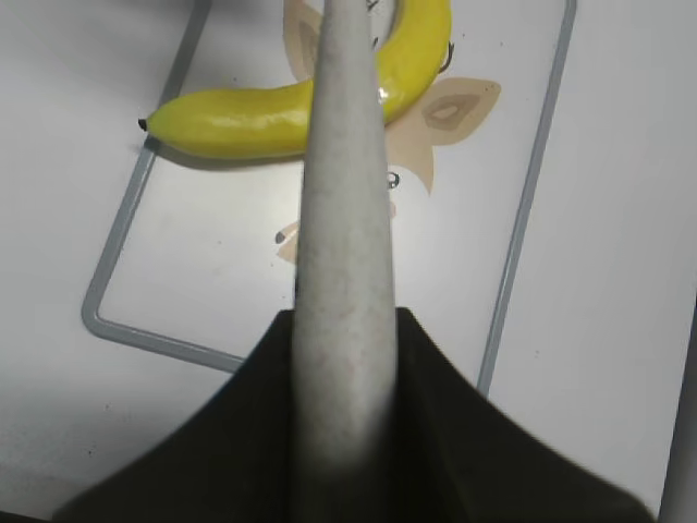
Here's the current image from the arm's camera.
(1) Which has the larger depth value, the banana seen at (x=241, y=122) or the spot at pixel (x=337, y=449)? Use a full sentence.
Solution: Of the pair the banana seen at (x=241, y=122) and the spot at pixel (x=337, y=449), the one farther out is the banana seen at (x=241, y=122).
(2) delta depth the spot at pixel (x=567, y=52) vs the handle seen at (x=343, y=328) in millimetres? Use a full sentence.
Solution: The difference in camera distance, the spot at pixel (x=567, y=52) minus the handle seen at (x=343, y=328), is 254 millimetres.
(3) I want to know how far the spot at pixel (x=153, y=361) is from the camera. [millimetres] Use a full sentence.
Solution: The camera is separated from the spot at pixel (x=153, y=361) by 277 millimetres.
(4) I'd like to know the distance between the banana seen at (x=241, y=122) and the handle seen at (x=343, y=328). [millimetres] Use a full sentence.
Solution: Going straight from the banana seen at (x=241, y=122) to the handle seen at (x=343, y=328) covers 196 millimetres.
